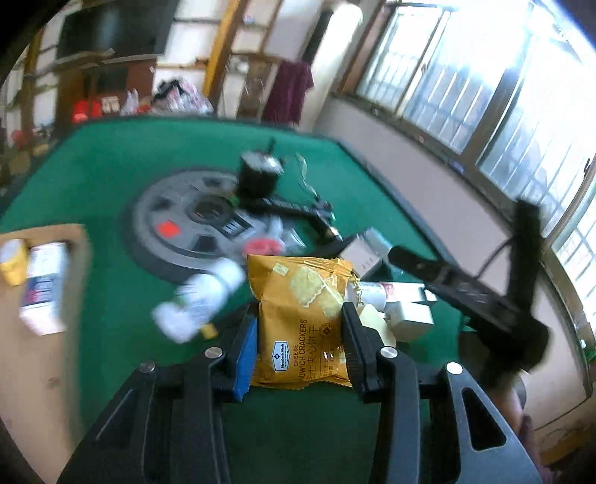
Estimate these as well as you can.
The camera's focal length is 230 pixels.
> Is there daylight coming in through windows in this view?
Yes, bright windows run along the right side.
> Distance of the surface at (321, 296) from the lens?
The surface at (321, 296) sits about 114 millimetres away.
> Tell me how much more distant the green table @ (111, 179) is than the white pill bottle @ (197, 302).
Just about 87 millimetres.
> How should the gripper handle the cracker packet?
Hold it with a light squeeze, since the crackers inside can be crushed.
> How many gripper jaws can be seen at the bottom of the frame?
Two black jaws are visible, one on the left and one on the right.
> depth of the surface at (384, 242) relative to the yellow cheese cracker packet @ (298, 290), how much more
122 millimetres.
